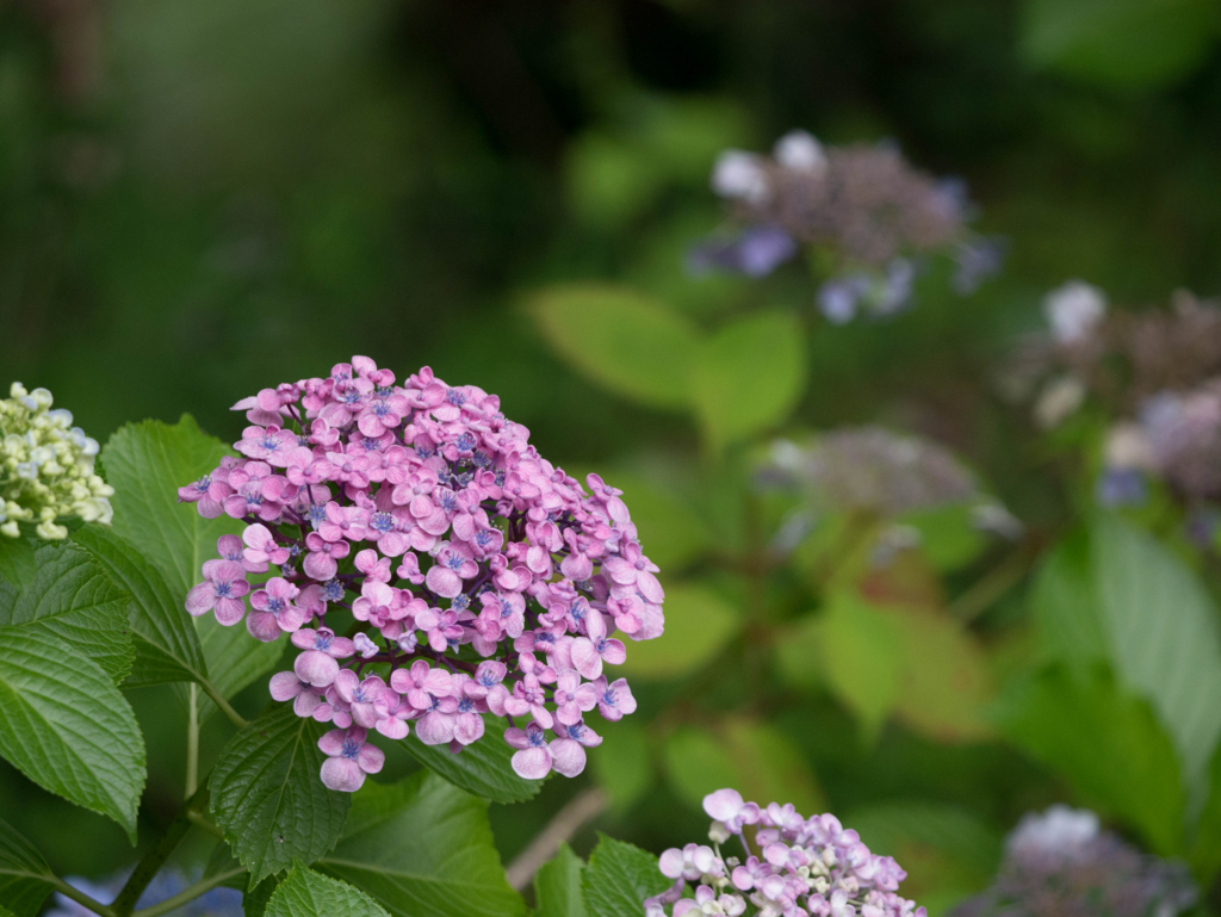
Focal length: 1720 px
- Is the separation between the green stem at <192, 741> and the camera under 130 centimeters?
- yes
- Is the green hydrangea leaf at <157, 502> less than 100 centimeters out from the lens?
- yes
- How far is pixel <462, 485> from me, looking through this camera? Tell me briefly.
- 49.6 centimeters or so.
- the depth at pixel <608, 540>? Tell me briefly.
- Somewhere near 49.9 centimeters.
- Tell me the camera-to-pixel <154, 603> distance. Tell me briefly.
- Depth: 52.7 centimeters.
